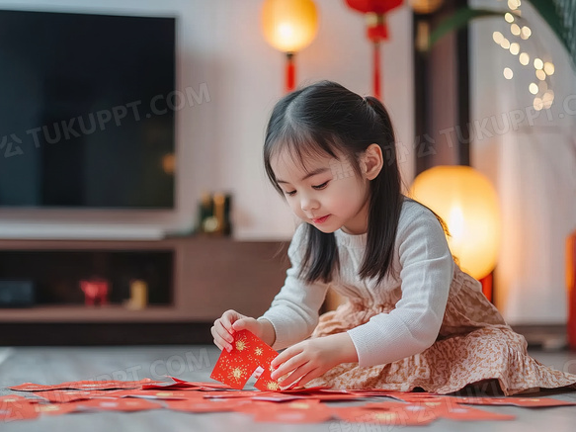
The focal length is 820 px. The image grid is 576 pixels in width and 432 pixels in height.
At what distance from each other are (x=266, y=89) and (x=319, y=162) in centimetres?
213

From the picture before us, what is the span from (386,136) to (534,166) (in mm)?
1945

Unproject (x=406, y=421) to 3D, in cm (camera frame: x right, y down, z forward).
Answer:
(15, 26, 104)

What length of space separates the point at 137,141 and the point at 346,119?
1957 millimetres

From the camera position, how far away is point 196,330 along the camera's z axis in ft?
10.1

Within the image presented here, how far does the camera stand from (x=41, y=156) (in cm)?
307

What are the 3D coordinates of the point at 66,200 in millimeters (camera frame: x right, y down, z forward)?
(-839, -60, 3098)

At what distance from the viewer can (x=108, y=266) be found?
3.20m

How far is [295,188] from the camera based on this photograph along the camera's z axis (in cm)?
129

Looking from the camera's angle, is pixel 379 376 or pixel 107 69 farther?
pixel 107 69

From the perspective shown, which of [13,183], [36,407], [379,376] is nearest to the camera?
[36,407]

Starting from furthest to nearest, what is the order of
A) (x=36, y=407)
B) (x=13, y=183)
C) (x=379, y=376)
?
1. (x=13, y=183)
2. (x=379, y=376)
3. (x=36, y=407)

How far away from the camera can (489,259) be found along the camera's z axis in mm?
2885

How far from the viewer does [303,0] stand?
3129 mm

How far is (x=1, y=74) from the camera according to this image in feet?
10.0

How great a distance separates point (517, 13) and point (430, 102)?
502mm

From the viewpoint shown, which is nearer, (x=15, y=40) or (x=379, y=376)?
(x=379, y=376)

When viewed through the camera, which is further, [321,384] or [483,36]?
[483,36]

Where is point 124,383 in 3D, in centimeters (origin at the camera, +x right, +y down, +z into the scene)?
(-28, 28, 139)

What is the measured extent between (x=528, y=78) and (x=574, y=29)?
0.49m

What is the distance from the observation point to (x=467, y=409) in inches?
44.5

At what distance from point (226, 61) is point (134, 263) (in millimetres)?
893

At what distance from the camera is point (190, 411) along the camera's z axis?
1.08 metres
